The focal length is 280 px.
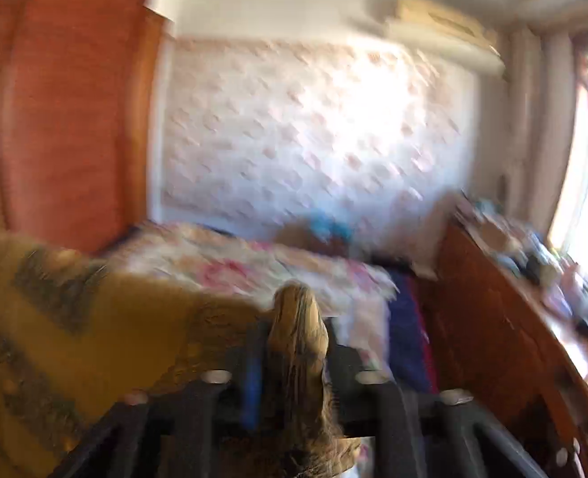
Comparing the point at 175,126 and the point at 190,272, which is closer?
the point at 190,272

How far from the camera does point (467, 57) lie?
1.351 m

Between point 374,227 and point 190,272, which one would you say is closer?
point 190,272

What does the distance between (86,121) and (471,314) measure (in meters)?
2.154

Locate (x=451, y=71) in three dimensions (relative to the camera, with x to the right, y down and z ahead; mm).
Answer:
(1165, -1278, 1552)

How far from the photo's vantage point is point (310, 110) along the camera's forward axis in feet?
6.155

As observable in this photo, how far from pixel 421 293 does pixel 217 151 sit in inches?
77.18

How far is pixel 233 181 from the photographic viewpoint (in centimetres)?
216.0

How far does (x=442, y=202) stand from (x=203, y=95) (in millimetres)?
2056

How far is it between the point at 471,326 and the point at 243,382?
1.679 m

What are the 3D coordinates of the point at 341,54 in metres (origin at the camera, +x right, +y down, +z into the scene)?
(0.344, -1.355, 1.683)

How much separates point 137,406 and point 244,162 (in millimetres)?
2162

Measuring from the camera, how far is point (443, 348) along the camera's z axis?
5.029 ft

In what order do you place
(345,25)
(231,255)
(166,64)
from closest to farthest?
1. (231,255)
2. (345,25)
3. (166,64)

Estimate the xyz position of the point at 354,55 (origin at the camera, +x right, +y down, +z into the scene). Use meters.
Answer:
(0.433, -1.343, 1.671)

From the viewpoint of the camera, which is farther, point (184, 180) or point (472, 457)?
point (184, 180)

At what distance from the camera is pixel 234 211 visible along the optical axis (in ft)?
7.363

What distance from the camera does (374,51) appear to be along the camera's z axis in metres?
1.629

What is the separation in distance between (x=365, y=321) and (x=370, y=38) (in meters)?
1.912

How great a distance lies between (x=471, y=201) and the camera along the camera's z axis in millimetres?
1703

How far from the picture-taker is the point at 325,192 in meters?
2.073

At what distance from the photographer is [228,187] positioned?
2.182 m

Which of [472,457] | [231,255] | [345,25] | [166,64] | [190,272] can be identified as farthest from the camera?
[166,64]
